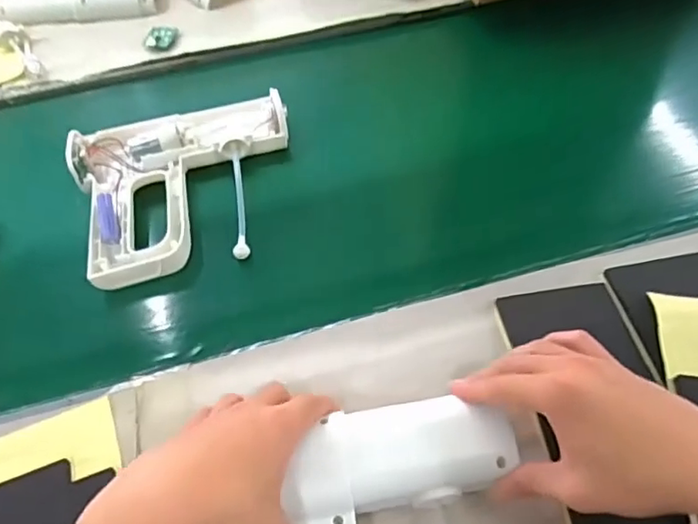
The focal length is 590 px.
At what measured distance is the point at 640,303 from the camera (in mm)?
459

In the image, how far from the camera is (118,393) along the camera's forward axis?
0.454 meters

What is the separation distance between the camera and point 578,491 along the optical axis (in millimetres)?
323

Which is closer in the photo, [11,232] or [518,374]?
[518,374]

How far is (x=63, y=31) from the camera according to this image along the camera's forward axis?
73.1cm

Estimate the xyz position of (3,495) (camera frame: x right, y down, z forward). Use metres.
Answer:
(-0.241, 0.163, 0.412)

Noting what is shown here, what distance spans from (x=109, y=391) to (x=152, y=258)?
12.1cm

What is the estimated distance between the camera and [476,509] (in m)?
0.387

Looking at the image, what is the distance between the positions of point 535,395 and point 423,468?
8.2 cm

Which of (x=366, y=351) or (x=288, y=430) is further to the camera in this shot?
(x=366, y=351)

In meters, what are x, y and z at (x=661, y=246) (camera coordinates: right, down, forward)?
(0.268, -0.013, 0.505)

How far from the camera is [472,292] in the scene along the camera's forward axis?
1.597ft

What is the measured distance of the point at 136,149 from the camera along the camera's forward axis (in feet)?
1.925

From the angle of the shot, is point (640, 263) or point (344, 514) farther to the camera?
point (640, 263)

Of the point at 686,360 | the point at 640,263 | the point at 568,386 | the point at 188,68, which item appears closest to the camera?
the point at 568,386

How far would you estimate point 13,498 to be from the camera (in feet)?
1.346

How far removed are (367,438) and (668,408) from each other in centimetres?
16.9

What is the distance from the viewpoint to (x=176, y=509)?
10.48 inches

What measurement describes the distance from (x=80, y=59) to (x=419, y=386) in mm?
566

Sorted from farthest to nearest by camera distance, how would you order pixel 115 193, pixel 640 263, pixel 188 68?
pixel 188 68 > pixel 115 193 > pixel 640 263

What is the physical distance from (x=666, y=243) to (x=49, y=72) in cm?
68.4

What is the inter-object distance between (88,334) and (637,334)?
493 mm

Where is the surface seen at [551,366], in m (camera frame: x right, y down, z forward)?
(0.116, 0.060, 0.338)
